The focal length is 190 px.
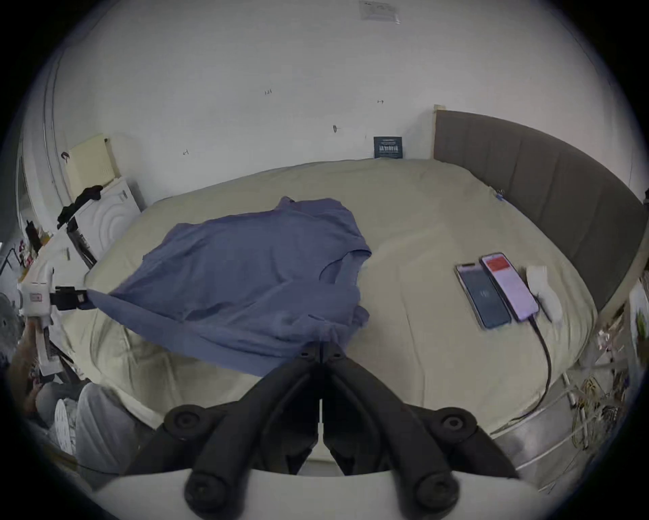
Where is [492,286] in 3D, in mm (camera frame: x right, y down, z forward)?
(317, 49, 270)

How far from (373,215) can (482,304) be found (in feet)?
1.079

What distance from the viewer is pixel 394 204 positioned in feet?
1.638

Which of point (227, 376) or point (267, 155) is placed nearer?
point (227, 376)

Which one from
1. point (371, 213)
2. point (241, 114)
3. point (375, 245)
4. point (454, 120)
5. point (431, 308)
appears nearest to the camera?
point (431, 308)

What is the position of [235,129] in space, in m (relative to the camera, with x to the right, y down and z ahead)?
(-0.529, -0.774, 0.890)

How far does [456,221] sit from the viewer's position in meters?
0.414

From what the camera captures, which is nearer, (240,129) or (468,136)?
(468,136)

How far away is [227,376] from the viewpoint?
0.225 meters

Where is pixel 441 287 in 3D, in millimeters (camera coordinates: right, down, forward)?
(205, 47, 295)

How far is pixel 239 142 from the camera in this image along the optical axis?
94.3cm

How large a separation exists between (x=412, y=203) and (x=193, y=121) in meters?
1.321

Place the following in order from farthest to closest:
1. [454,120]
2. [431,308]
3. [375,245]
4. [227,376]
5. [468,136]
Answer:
[454,120], [468,136], [375,245], [431,308], [227,376]

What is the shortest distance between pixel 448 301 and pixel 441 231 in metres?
0.196

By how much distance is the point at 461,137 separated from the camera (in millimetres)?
612

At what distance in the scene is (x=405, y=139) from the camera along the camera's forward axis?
0.953 m

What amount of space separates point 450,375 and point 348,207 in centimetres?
45.8

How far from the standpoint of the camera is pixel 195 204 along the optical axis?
76.5cm

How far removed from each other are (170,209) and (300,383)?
46.78 inches

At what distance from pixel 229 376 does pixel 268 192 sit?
63.9cm

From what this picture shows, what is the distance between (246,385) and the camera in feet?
0.706

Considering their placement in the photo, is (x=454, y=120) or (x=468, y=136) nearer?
(x=468, y=136)

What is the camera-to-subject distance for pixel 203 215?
0.631 meters
